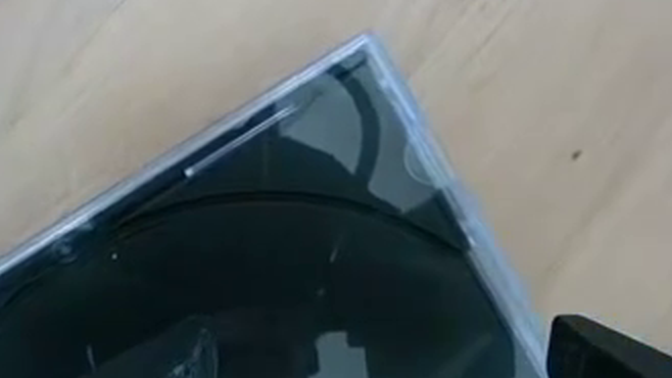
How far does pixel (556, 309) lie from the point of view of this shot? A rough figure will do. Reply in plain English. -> The distance from the camera to pixel (556, 309) is 14cm.
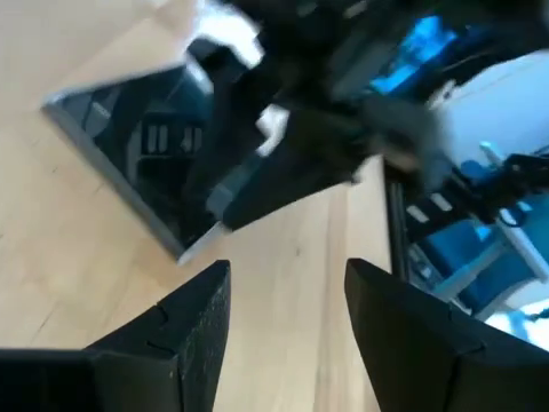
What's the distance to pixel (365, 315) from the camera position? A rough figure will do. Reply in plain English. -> Measured from the camera, pixel (365, 315) is 9cm away.
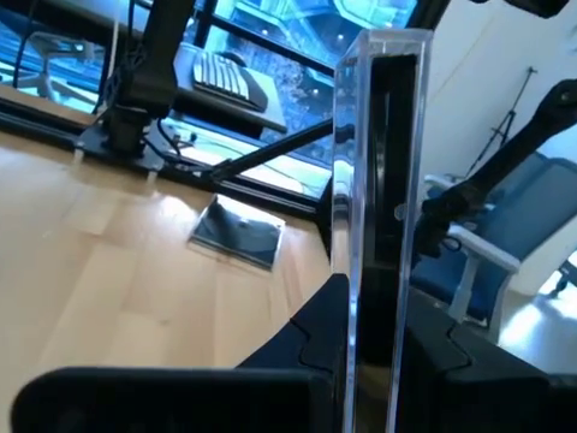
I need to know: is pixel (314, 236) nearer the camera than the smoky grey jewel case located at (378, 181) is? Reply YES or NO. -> NO.
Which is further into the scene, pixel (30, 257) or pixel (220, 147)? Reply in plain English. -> Comparing pixel (30, 257) with pixel (220, 147), the object at greater depth is pixel (220, 147).
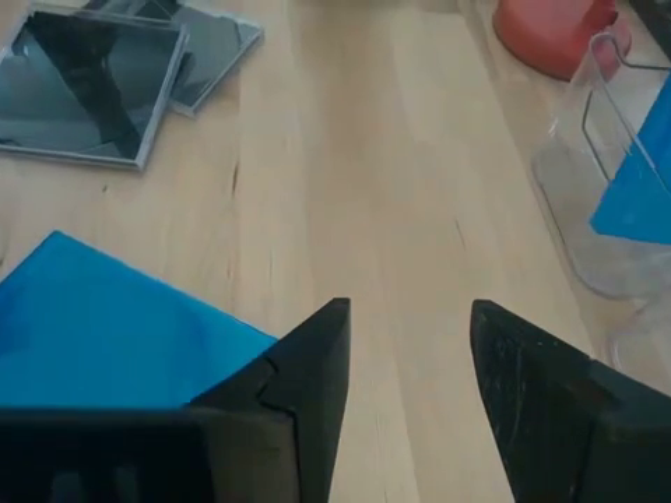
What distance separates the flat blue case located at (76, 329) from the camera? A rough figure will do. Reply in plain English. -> In camera coordinates, the flat blue case located at (76, 329) has a depth of 27cm.
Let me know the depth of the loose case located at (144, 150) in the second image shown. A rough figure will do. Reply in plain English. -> From the look of it, the loose case located at (144, 150) in the second image shown is 24cm from the camera.
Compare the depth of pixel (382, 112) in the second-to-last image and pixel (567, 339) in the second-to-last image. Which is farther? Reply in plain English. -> Of pixel (382, 112) in the second-to-last image and pixel (567, 339) in the second-to-last image, the one with the larger depth is pixel (567, 339) in the second-to-last image.
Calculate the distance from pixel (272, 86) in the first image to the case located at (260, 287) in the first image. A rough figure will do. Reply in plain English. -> The direct distance between pixel (272, 86) in the first image and the case located at (260, 287) in the first image works out to 4cm.
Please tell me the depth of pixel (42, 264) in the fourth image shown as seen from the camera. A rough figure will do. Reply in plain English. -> Pixel (42, 264) in the fourth image shown appears at a camera distance of 29cm.
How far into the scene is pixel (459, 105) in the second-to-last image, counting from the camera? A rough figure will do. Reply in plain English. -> The distance between the camera and pixel (459, 105) in the second-to-last image comes out to 337cm.
